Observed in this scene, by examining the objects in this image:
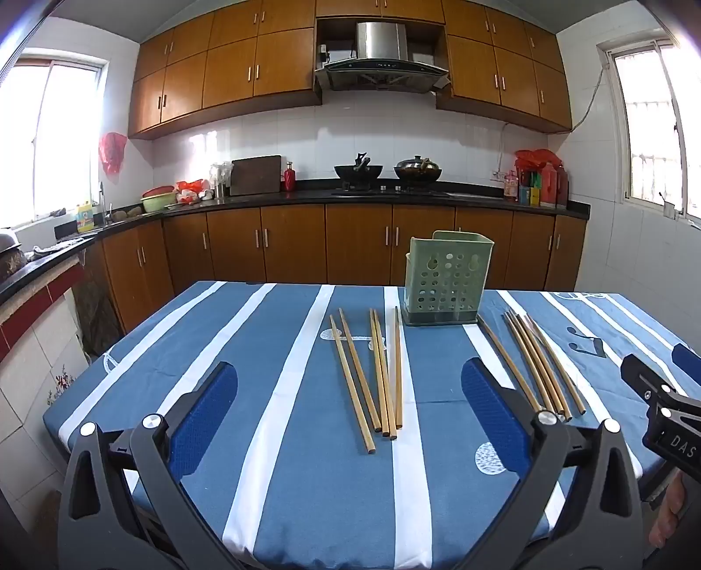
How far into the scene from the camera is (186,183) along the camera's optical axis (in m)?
1.813

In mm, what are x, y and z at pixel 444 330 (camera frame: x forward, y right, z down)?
(410, 152, 73)

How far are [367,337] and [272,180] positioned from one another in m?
1.817

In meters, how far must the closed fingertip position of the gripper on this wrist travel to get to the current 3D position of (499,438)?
0.081

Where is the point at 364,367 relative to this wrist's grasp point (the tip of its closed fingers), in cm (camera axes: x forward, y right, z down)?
(20.1, 1.9, 6.9)

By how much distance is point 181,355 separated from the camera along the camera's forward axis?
328 millimetres

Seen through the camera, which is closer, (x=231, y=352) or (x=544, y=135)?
(x=231, y=352)

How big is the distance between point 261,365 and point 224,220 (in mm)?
1415

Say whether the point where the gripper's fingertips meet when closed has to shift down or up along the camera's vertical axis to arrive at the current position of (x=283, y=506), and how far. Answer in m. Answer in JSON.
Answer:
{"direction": "down", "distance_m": 0.139}

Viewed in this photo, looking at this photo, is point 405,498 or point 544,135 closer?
point 405,498

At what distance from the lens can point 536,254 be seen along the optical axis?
1.522 meters

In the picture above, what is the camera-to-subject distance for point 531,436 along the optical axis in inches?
2.18

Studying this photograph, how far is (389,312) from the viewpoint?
467 millimetres

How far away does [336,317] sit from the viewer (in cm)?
45.2

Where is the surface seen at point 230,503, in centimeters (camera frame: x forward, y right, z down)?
(14.8, -9.6, 17.6)

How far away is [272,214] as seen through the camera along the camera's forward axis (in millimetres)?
1478

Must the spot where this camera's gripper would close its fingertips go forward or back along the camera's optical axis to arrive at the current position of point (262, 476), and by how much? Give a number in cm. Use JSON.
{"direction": "forward", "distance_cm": 4.9}

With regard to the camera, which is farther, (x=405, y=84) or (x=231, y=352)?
(x=405, y=84)

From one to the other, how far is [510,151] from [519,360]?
2194mm

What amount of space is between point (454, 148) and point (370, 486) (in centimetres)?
219.6

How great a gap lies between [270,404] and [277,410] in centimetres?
1.3

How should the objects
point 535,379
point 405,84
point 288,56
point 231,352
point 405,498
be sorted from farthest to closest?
point 405,84
point 288,56
point 231,352
point 535,379
point 405,498

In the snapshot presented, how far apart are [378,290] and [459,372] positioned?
271 mm

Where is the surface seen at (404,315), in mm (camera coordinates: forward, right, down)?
(447, 92, 52)

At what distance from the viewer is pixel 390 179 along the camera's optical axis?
190.1 cm

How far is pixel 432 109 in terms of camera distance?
1.706m

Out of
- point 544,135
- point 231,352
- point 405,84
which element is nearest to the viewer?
point 231,352
